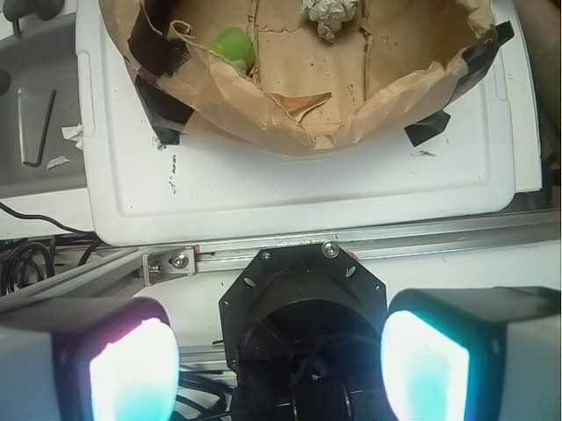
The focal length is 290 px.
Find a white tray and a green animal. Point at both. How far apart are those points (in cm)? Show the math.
White tray: pixel (289, 193), depth ≈ 28.4 cm
Green animal: pixel (234, 41), depth ≈ 23.7 cm
Difference across the image ≈ 13.4 cm
Depth difference = 28.4 - 23.7 = 4.7 cm
Straight-line distance = √(difference across the image² + depth difference²) = √(13.4² + 4.7²) = 14.2 cm
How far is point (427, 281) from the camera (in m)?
0.29
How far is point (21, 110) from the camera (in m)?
0.41
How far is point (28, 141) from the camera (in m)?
0.41
